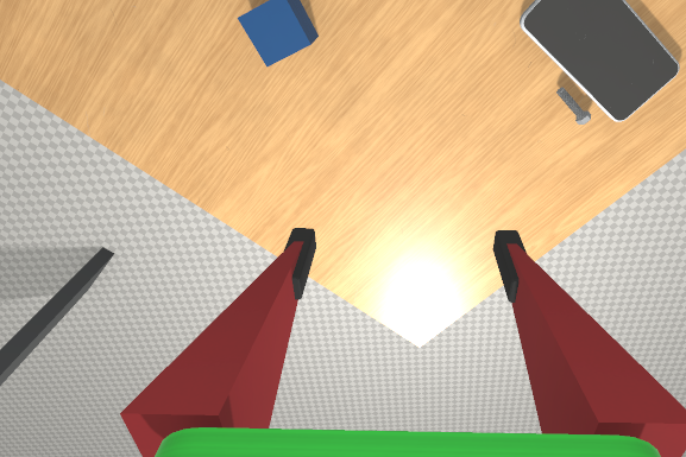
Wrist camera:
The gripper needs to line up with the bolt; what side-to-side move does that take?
16.4 centimeters right
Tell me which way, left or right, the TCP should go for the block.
left
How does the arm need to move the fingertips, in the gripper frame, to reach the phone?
17.4 centimeters right, 3.5 centimeters up, 25.3 centimeters forward
